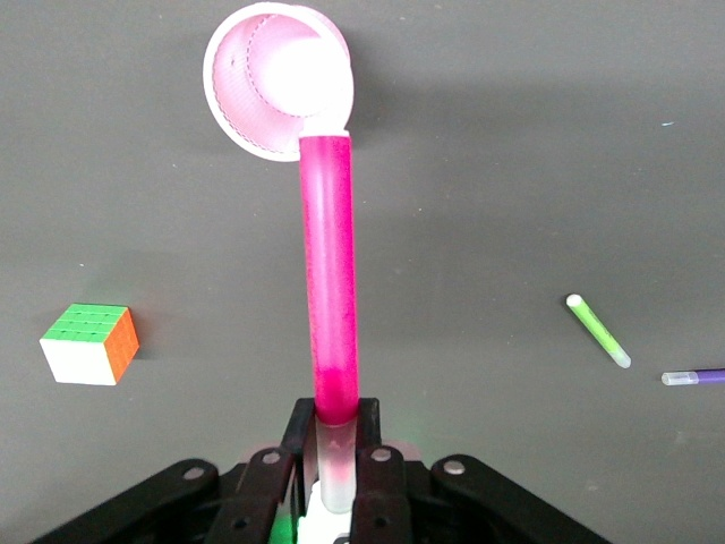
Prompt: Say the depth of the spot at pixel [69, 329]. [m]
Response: Relative to the camera, the spot at pixel [69, 329] sits at a depth of 0.437 m.

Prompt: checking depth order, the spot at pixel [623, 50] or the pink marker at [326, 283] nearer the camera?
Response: Of the two, the spot at pixel [623, 50] and the pink marker at [326, 283], the one nearest the camera is the pink marker at [326, 283].

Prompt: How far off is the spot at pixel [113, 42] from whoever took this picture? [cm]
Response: The spot at pixel [113, 42] is at a depth of 33.4 cm.

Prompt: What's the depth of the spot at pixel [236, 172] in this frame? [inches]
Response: The depth of the spot at pixel [236, 172] is 15.4 in.

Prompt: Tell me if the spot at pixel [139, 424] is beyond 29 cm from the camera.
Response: yes

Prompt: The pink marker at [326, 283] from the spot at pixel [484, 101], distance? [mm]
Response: The distance from the pink marker at [326, 283] to the spot at pixel [484, 101] is 291 mm.

